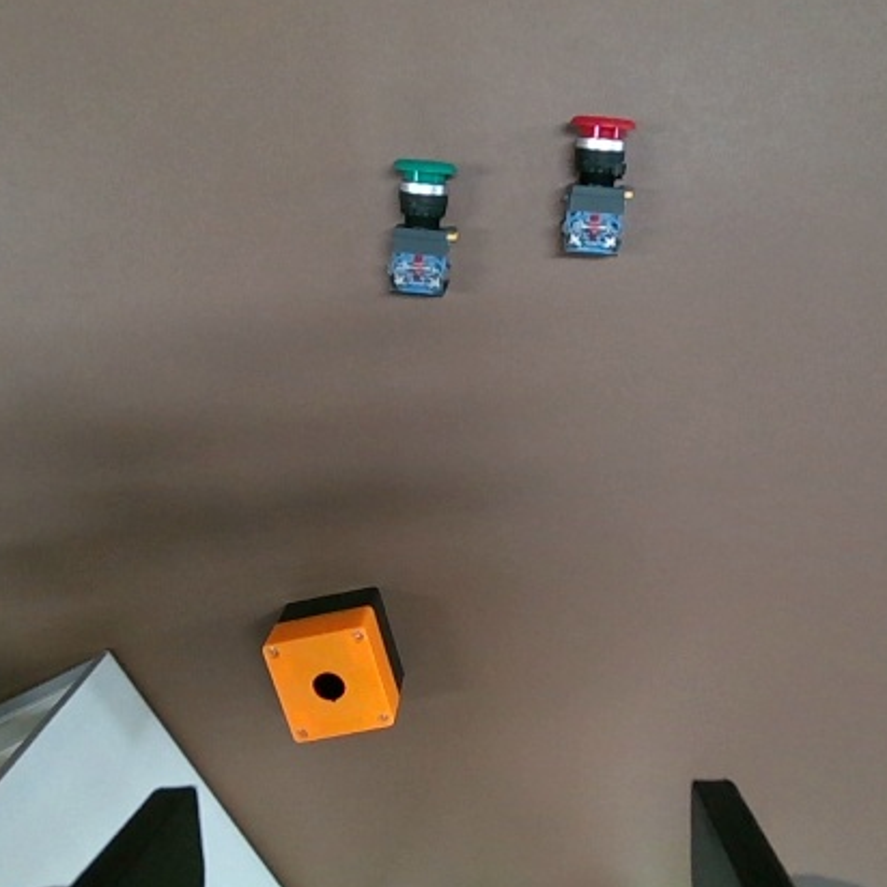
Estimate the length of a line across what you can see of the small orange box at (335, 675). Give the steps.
Actual span ~ 9.5 cm
Opposite edges: (320, 600), (347, 733)
Span in pixels = sqrt((347 - 320)**2 + (733 - 600)**2) = 136 px
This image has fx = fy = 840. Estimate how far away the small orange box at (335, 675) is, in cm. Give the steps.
Distance from the camera = focal length * actual span / span in pixels = 840 * 9.5 / 136 = 58.7 cm
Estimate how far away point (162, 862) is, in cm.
13.2
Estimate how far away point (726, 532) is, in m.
0.587
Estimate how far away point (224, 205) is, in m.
0.519
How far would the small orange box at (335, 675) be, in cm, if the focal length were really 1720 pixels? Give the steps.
Distance from the camera = focal length * actual span / span in pixels = 1720 * 9.5 / 136 = 120.1 cm
